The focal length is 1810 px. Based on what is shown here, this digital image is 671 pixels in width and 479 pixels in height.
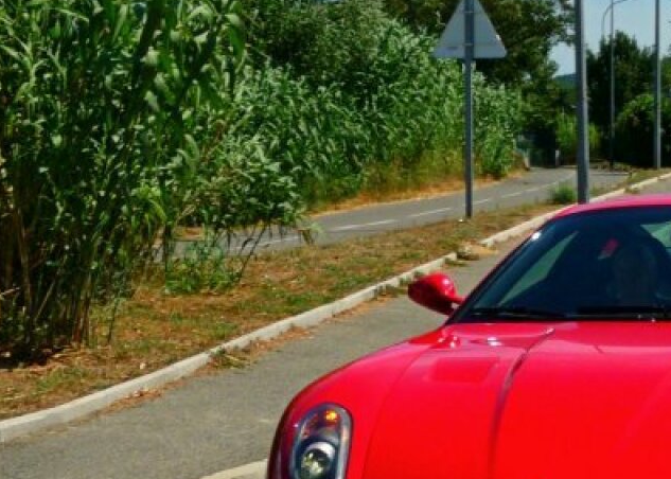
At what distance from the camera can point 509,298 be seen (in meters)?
6.36

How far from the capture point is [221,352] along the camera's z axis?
1142 centimetres

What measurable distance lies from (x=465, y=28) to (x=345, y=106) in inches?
587

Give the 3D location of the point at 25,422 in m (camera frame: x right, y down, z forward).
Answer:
(-1.56, 0.92, 9.14)

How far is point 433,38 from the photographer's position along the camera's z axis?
45386 mm

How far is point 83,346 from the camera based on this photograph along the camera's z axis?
448 inches

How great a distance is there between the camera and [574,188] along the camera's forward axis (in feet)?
112

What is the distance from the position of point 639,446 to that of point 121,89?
6374 millimetres

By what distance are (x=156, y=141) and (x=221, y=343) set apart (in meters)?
1.57

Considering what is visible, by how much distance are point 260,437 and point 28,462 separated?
3.80 ft

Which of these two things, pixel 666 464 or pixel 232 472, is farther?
pixel 232 472

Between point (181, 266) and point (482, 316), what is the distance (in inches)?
341

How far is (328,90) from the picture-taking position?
36002mm

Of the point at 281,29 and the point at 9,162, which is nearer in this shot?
the point at 9,162

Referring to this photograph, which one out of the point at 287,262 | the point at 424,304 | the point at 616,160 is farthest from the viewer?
the point at 616,160

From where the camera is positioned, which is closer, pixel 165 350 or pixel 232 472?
pixel 232 472

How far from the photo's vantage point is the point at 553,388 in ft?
17.1

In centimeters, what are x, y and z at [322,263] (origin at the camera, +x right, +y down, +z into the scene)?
(-12, 23, 1775)

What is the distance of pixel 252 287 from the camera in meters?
15.3

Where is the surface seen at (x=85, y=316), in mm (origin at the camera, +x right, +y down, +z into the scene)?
(-1552, 479, 11301)

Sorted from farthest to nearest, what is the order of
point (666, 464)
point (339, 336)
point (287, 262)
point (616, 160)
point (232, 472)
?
point (616, 160) > point (287, 262) > point (339, 336) > point (232, 472) > point (666, 464)

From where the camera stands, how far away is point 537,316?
615cm

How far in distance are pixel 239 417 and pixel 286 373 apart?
1578mm
